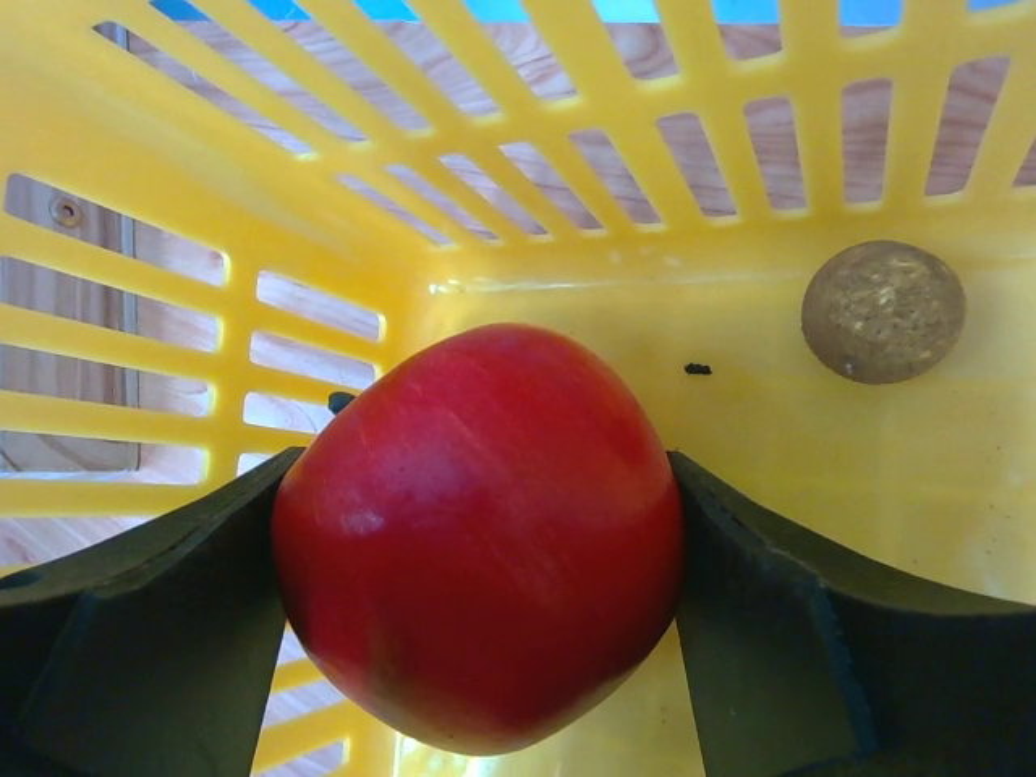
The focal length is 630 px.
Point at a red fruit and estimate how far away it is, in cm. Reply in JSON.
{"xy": [479, 534], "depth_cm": 9.0}
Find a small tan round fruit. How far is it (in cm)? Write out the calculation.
Location: (883, 311)
Endpoints: (830, 259), (935, 364)
Apparent size = sqrt((935 - 830)^2 + (364 - 259)^2) = 148 px
Physical size: about 2.8 cm
Distance = focal length * physical size / apparent size = 630 * 2.8 / 148 = 11.9 cm
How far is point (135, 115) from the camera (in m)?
0.116
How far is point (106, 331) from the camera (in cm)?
12.1
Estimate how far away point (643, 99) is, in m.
0.103
